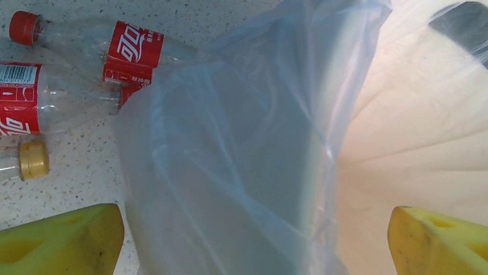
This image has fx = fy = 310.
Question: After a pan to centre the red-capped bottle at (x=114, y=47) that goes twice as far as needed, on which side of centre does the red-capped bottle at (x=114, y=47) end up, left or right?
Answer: right

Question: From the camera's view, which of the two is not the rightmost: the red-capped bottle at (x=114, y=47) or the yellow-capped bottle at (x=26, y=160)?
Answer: the yellow-capped bottle

